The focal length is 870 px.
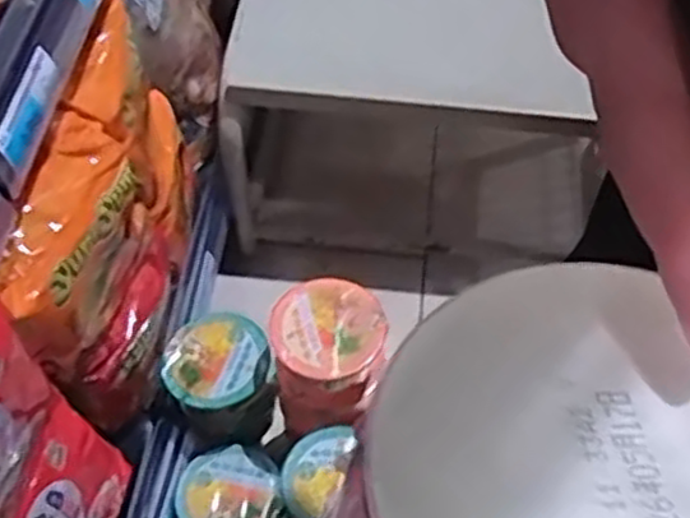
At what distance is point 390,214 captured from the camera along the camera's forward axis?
114.6 centimetres

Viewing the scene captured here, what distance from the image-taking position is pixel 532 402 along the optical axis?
132mm

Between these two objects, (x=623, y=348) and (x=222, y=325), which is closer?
(x=623, y=348)

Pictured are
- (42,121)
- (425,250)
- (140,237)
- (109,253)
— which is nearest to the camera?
(42,121)

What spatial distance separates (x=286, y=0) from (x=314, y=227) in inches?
11.31

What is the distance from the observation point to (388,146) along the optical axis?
1.203 metres

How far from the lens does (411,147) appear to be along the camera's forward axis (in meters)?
1.216

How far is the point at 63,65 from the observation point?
27.03 inches

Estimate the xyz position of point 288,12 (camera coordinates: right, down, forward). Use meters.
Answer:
(-0.061, -0.272, 0.974)

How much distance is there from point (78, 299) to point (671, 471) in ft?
2.018

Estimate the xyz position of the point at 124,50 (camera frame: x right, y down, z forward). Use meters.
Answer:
(-0.194, -0.184, 0.788)

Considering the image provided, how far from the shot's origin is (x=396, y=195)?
1.164 metres

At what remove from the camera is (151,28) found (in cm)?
90.6

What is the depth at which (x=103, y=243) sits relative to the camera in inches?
27.50

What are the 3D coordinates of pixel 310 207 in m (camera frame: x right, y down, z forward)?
(-0.045, -0.068, 1.156)

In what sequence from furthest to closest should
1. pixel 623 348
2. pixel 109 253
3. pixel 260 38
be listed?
pixel 260 38, pixel 109 253, pixel 623 348

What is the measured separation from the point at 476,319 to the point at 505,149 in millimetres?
1135

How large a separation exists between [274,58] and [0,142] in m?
0.404

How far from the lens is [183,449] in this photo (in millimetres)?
835

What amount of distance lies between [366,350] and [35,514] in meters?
0.289

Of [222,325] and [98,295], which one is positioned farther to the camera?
[222,325]

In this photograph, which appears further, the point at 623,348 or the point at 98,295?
the point at 98,295

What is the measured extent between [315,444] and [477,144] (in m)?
0.611
